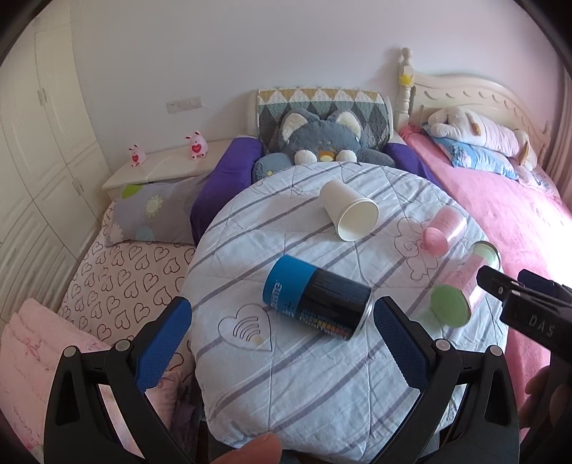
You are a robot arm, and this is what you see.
[request] I'd like to know the width of the blue-black can.
[reply] 62 millimetres
[request] Which is farther from the spot the photo was taken from, the heart-print mattress at pixel (x=334, y=398) or the white paper cup at pixel (x=354, y=215)?
[reply] The white paper cup
[request] hey which is further back, the grey plush cat or the blue-black can
[reply] The grey plush cat
[request] depth from camera for the small pink cup at pixel (x=445, y=229)
[reply] 268 millimetres
[request] How far is the white paper cup at pixel (x=354, y=215) to the small pink cup at pixel (x=445, y=229)?
[reply] 152 millimetres
